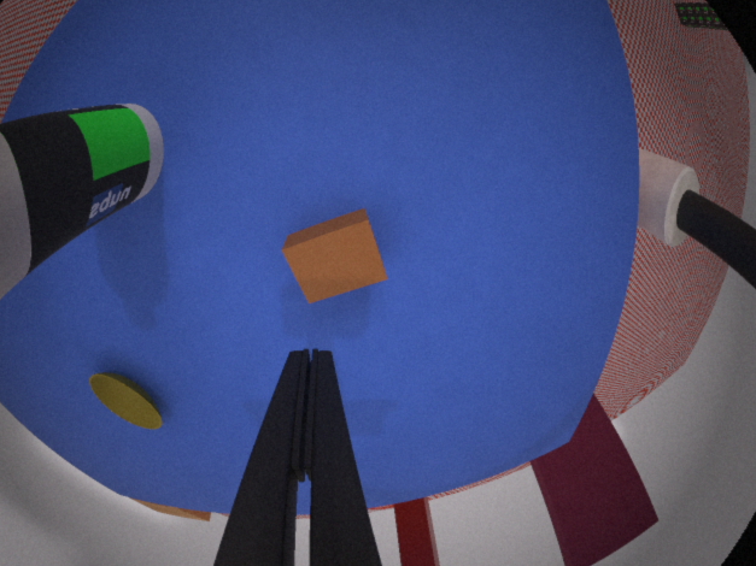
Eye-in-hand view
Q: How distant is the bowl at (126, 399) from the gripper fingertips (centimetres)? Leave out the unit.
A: 34.5
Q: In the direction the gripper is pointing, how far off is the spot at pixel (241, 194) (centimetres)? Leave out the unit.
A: 9.7
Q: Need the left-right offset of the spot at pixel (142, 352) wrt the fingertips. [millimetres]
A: 189 left
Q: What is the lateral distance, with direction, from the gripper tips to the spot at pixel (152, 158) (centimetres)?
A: 9.8 left
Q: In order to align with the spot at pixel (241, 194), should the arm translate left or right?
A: left
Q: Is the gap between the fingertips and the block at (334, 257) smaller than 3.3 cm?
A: No.
